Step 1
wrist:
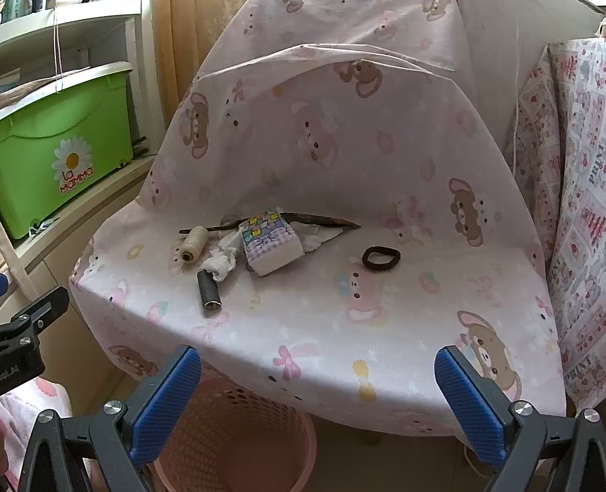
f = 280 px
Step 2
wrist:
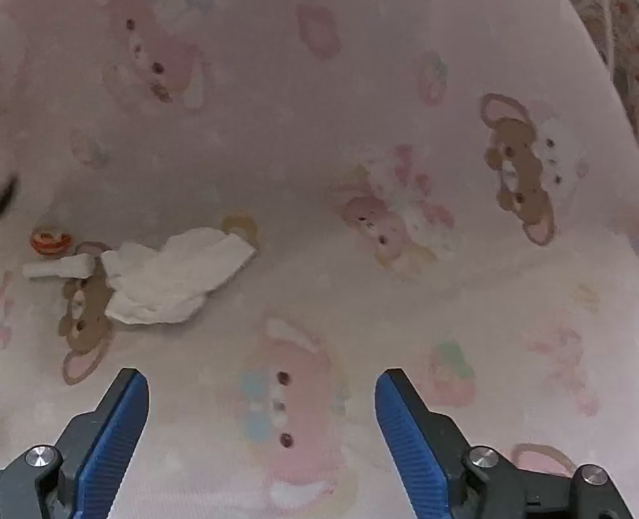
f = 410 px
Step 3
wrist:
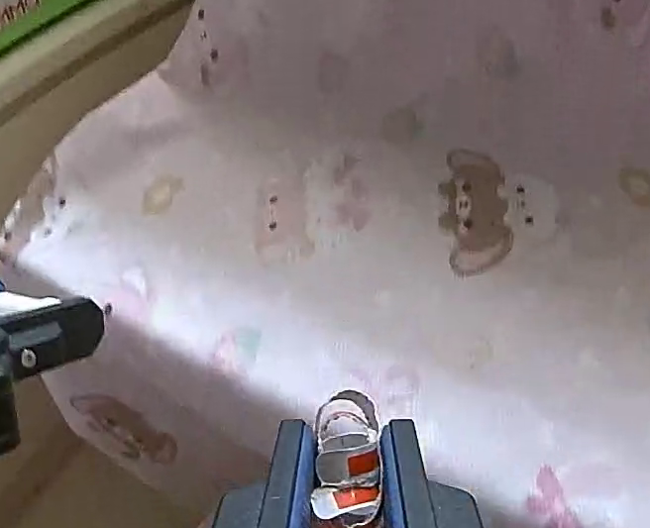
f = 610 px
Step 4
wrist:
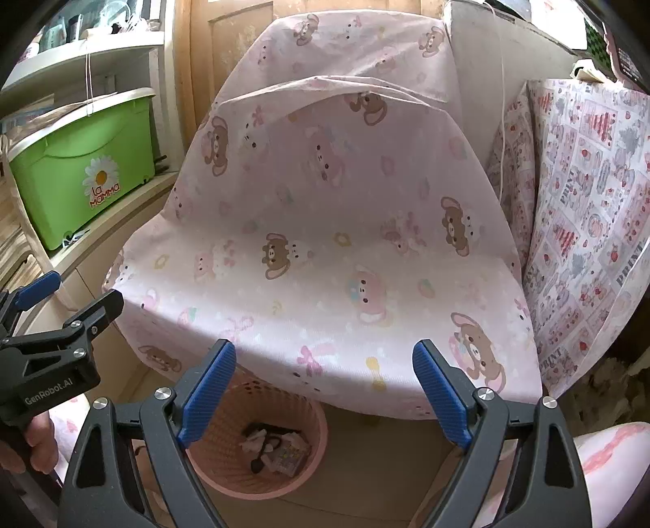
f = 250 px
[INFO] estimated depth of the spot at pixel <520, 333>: 0.211 m
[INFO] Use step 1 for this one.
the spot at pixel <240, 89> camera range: 0.290 m
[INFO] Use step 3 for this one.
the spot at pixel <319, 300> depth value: 0.263 m
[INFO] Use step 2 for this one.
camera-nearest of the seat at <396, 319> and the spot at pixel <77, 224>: the seat at <396, 319>
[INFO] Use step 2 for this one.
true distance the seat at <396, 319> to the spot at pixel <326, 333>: 0.034 m
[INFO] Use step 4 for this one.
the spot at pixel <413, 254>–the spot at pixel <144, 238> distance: 0.406 m
